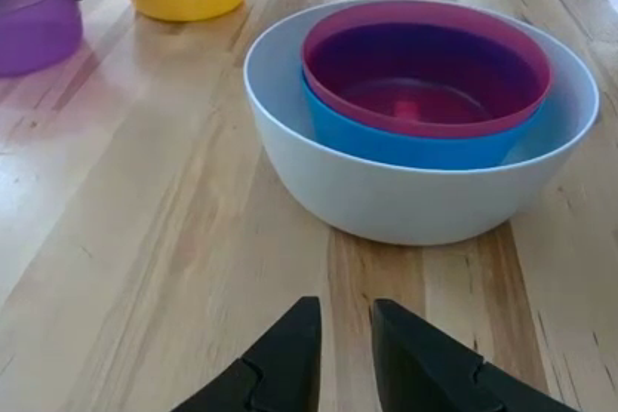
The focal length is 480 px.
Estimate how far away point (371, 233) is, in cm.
21.4
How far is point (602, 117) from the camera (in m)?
0.30
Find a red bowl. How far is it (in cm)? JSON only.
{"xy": [418, 67], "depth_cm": 28.3}
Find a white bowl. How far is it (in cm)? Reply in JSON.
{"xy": [389, 203], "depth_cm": 19.0}
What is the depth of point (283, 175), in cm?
22.4
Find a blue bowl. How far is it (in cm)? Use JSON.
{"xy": [372, 144], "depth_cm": 19.9}
